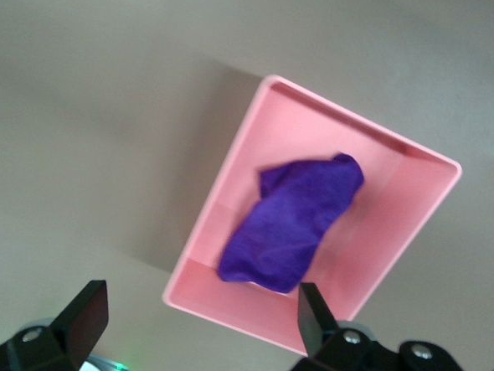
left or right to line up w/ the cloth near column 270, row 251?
right
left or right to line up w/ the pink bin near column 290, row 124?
right
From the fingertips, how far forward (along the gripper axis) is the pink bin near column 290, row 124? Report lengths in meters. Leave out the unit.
0.286
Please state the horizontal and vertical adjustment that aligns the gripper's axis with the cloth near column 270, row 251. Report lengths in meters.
right by 0.076, down by 0.096
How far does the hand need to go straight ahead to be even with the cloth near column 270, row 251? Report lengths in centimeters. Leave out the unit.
30.8
